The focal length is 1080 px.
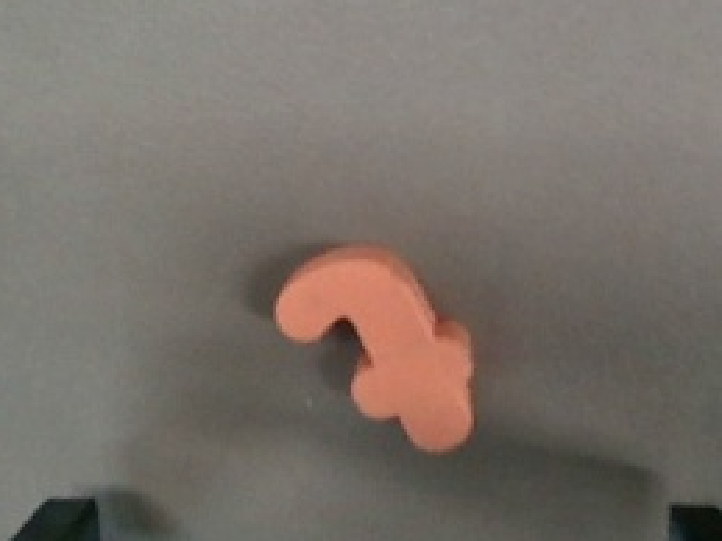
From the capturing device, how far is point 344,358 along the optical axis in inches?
6.06

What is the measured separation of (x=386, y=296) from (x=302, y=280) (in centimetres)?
1.1

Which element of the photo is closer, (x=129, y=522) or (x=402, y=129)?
(x=402, y=129)

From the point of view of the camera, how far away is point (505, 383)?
0.15 metres

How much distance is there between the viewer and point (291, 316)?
14.5 centimetres

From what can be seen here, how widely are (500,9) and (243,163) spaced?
4.0 cm

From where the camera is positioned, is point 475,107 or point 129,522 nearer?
point 475,107

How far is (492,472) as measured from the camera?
0.16 meters

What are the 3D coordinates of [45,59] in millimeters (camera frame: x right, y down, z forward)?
(-42, -28, 146)

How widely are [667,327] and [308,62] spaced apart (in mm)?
61

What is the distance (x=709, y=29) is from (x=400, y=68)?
0.04 meters

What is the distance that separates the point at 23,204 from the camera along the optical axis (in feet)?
0.50

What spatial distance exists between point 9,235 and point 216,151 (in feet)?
0.10

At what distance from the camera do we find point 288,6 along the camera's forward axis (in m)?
0.14

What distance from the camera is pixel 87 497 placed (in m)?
0.16

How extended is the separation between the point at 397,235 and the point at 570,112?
29 mm

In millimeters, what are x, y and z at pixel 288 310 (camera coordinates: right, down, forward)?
(-9, 5, 144)

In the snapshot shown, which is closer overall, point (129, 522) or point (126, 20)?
point (126, 20)

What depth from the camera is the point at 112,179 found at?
0.492 feet

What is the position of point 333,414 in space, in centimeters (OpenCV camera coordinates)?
(-0.4, 2.0, 15.6)

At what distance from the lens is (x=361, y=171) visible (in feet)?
0.48
